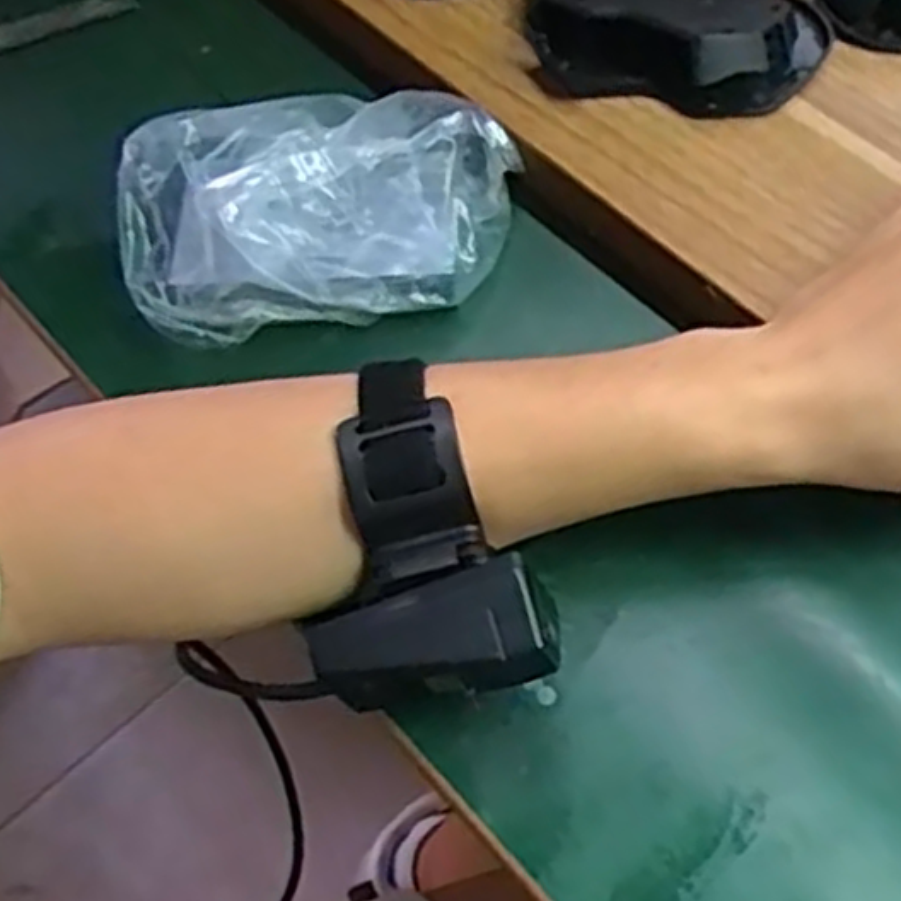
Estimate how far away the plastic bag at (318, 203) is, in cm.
40.2
